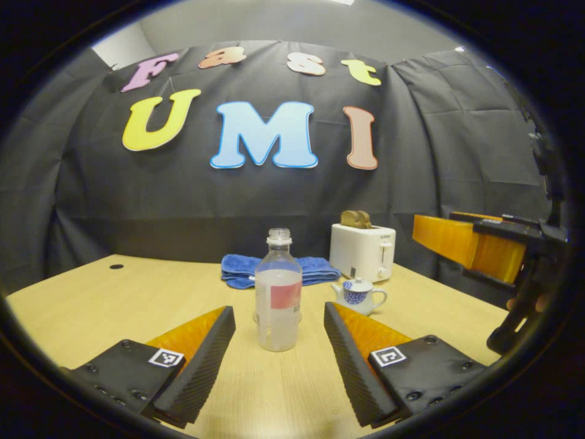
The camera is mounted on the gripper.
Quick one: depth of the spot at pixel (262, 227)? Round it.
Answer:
63 centimeters
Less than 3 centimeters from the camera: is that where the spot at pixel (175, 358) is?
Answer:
no
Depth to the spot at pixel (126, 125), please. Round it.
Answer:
54 centimeters
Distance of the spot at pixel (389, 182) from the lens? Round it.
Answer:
71 centimeters
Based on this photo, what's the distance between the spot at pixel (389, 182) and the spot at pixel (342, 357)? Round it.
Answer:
77 centimeters
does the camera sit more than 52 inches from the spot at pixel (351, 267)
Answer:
no
